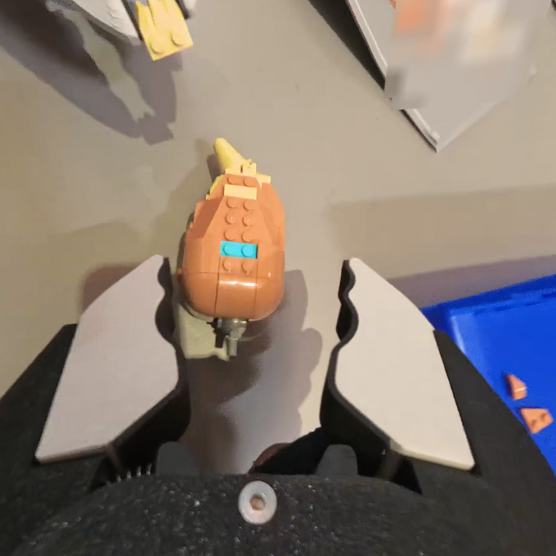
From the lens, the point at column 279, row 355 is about 18.3 cm away.
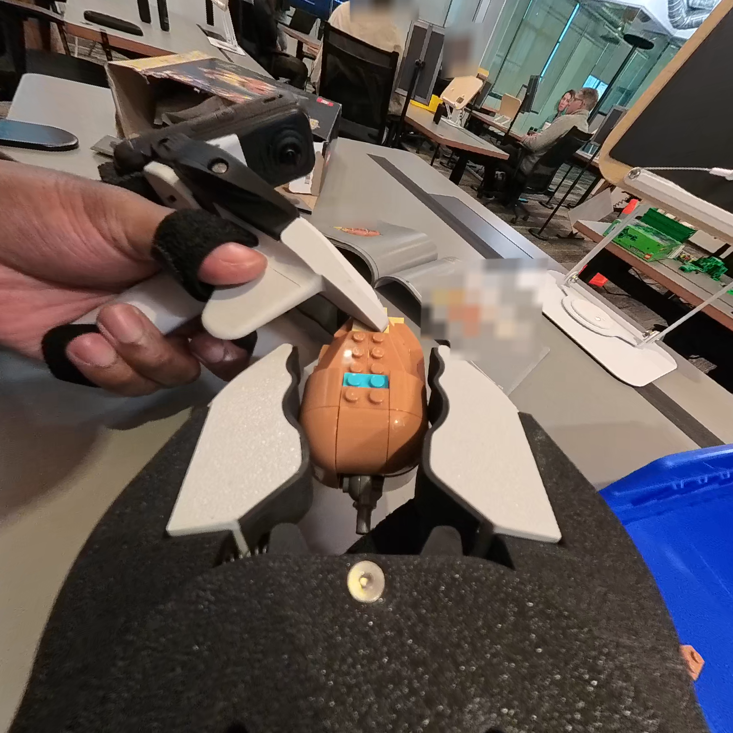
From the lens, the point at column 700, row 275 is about 143.1 cm away.
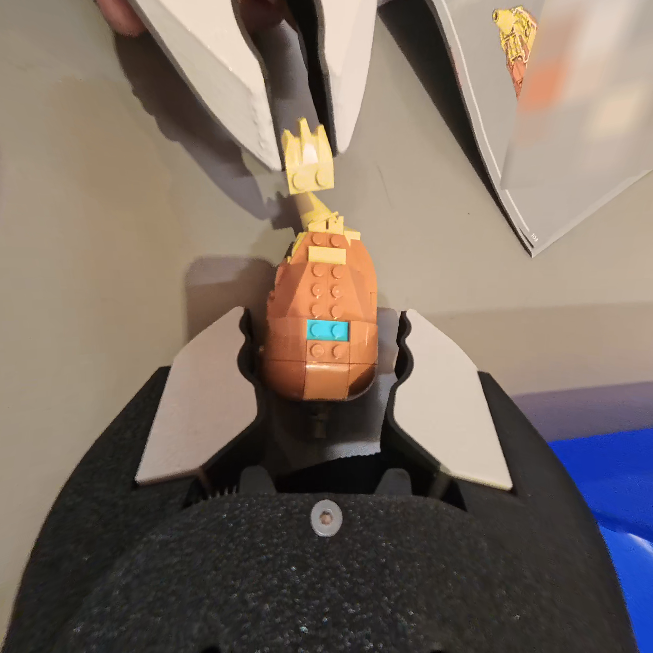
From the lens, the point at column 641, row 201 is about 18.7 cm away.
